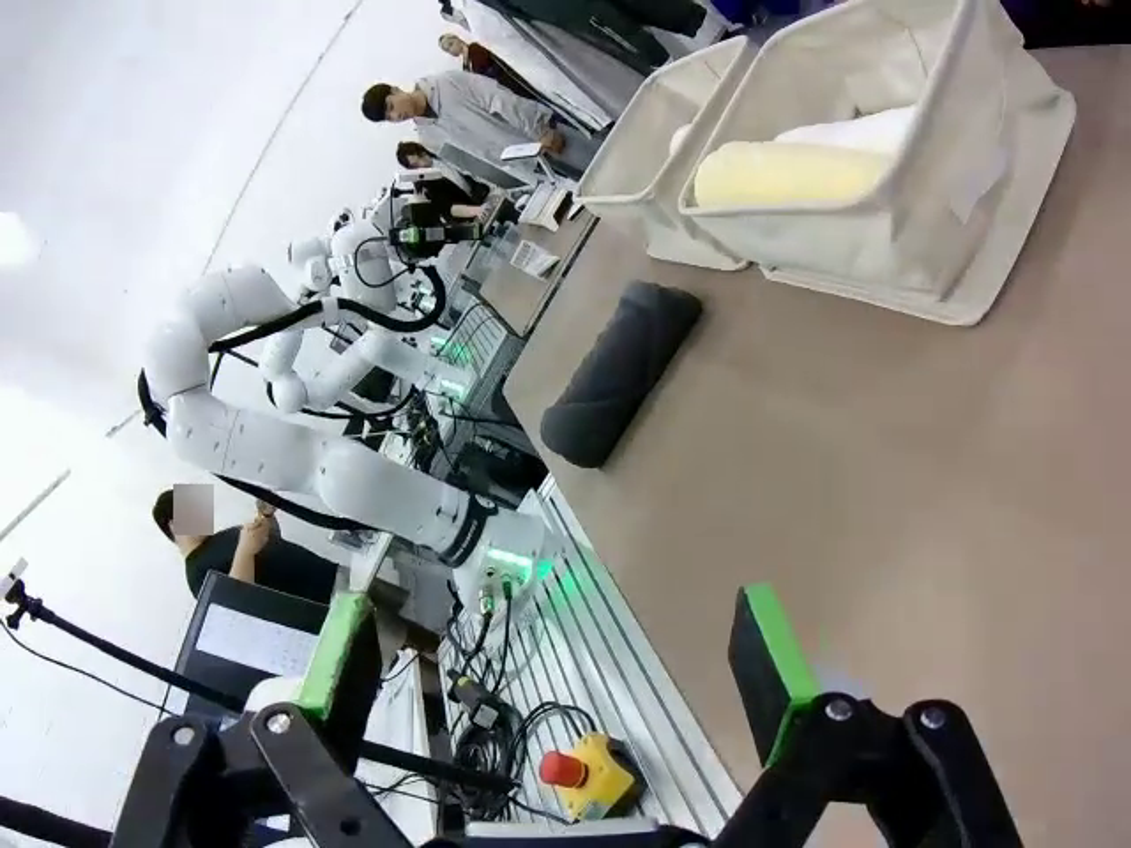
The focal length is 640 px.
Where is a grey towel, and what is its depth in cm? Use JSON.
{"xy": [619, 371], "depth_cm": 66.1}
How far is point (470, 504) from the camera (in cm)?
103.3
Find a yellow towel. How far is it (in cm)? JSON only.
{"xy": [787, 174], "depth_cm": 40.2}
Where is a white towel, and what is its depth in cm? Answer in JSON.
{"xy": [857, 129], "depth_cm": 42.1}
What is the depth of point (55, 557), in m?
2.721
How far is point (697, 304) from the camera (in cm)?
65.9
